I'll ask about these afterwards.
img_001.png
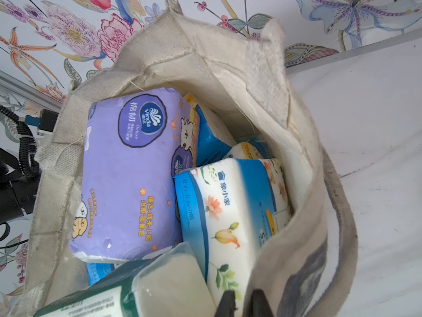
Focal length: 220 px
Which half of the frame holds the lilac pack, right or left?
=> Left.
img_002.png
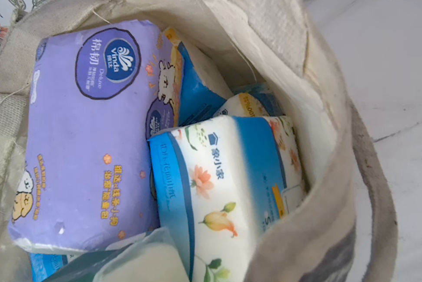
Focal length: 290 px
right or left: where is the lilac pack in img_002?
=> Left.
